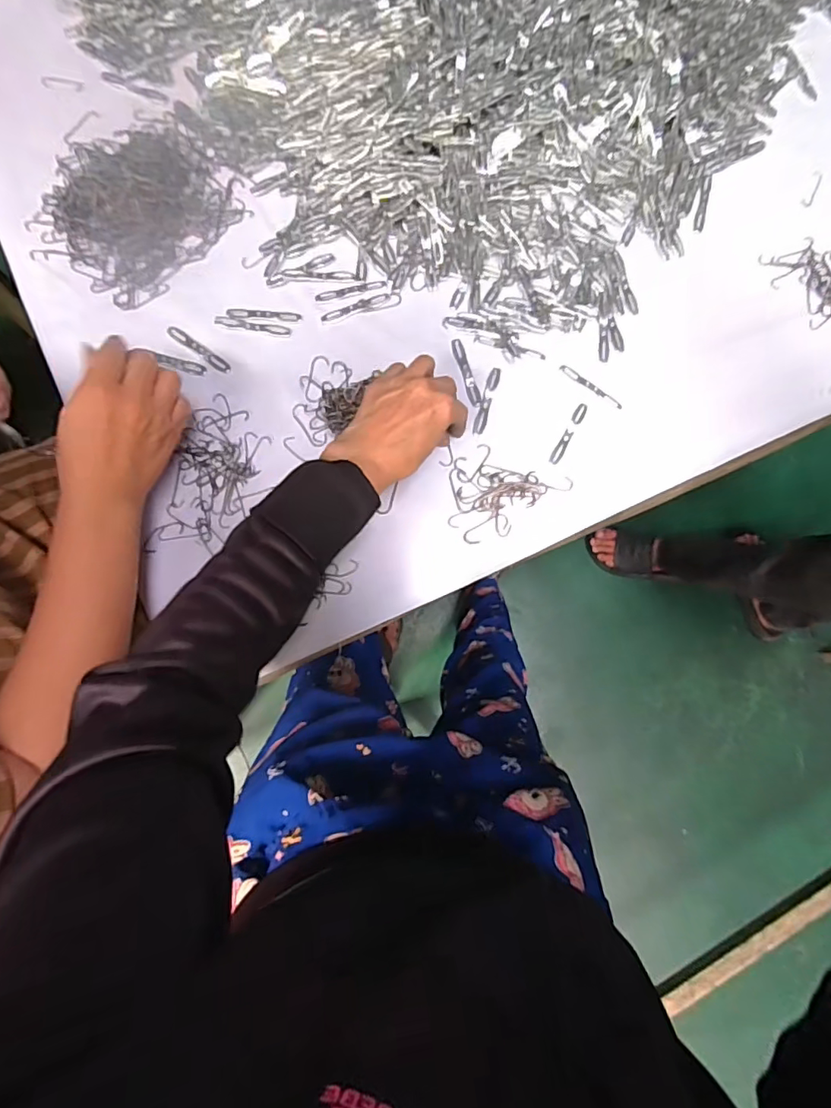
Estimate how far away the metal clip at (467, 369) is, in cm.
50.0
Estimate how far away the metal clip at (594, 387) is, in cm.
50.2
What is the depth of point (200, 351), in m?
0.49
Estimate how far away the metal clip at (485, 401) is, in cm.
49.9
